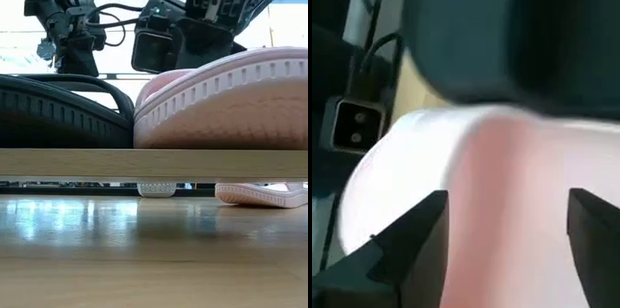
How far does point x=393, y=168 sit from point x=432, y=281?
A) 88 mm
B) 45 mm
A
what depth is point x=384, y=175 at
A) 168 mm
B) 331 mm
A
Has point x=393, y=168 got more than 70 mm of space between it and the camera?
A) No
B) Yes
B
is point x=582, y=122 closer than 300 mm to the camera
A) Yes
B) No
A
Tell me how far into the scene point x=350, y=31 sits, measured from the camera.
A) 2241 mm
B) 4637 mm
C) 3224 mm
A
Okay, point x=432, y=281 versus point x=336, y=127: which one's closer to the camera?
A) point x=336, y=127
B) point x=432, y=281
B
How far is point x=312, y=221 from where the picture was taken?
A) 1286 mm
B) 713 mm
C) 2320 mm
C
